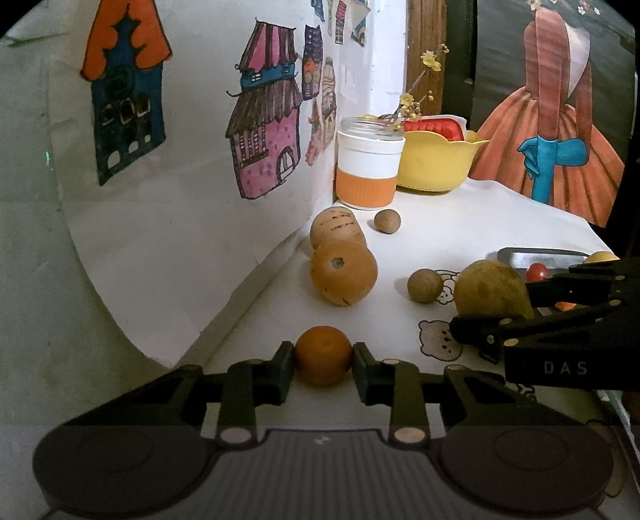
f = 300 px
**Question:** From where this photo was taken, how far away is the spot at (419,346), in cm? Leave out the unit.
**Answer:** 18.4

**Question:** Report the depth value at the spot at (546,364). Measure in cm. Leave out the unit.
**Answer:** 9.2

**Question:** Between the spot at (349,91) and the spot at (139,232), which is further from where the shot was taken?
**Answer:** spot at (349,91)

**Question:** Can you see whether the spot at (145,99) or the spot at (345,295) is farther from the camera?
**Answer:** spot at (345,295)

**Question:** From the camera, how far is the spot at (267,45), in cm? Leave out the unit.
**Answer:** 13.1

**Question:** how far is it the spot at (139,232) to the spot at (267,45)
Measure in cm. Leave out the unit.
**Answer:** 12.7

